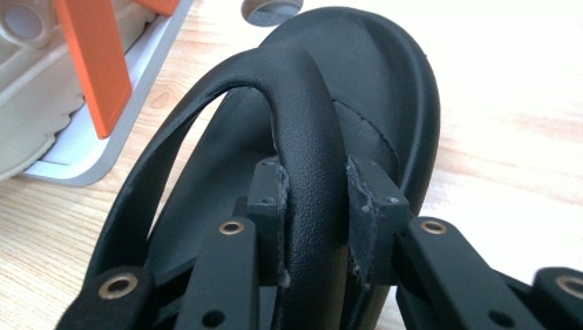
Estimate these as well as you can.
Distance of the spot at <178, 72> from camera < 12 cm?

no

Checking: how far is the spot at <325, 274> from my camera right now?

8.4 cm

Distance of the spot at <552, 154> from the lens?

15.0 cm

